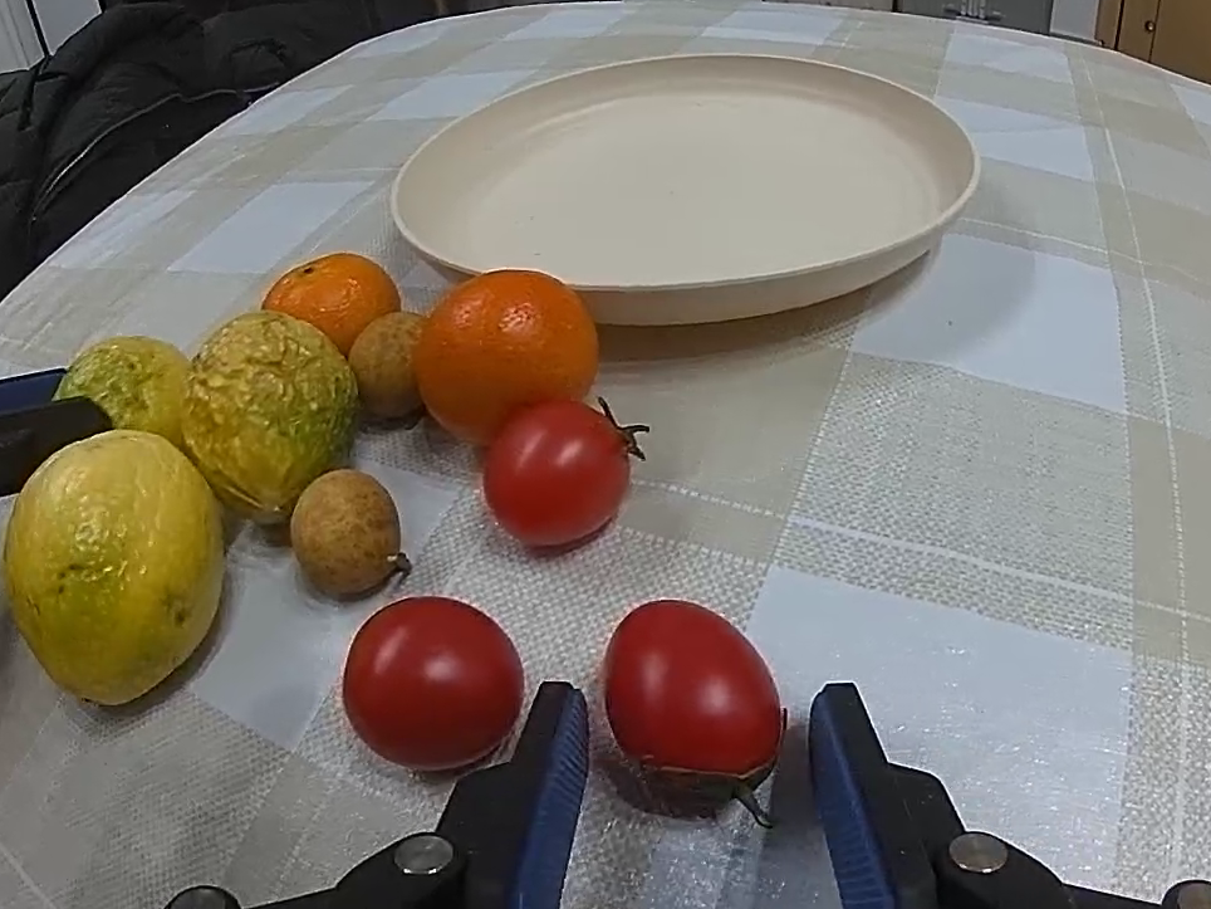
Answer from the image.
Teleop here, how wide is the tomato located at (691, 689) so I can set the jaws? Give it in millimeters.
31 mm
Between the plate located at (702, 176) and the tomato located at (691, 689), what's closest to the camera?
the tomato
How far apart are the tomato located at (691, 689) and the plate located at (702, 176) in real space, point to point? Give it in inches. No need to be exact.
9 in
